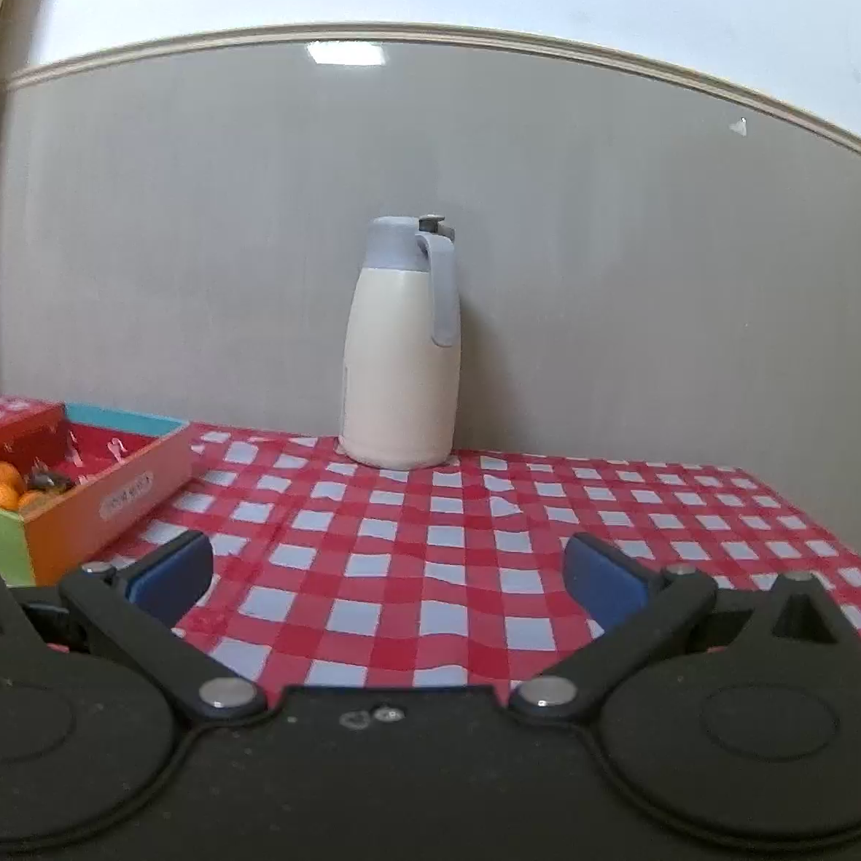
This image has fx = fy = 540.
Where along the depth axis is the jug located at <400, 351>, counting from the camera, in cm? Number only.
54.7

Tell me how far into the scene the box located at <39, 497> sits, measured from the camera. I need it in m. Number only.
0.315

